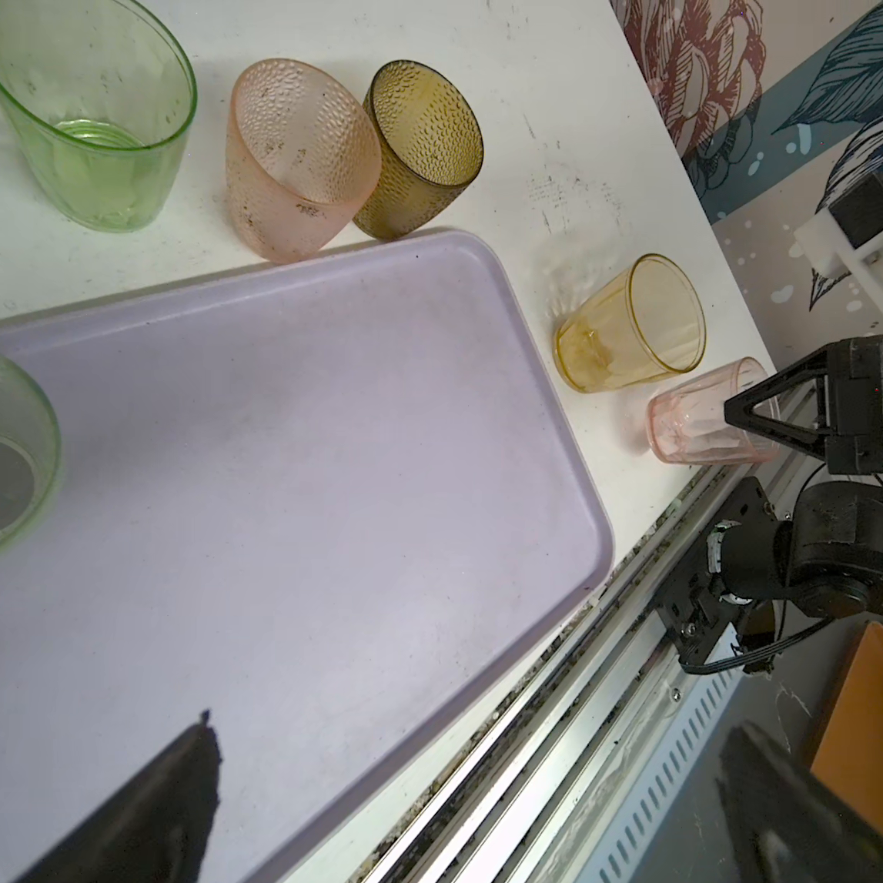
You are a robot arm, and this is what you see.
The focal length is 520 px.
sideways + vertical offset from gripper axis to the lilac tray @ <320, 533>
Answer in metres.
0.082m left / 0.086m down
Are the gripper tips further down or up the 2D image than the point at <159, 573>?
down
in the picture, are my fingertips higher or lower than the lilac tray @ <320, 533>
lower
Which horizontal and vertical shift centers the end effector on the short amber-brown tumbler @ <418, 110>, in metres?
0.027m left / 0.119m up
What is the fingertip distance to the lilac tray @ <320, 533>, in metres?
~0.221m
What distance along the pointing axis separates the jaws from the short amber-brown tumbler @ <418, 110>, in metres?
~0.318m
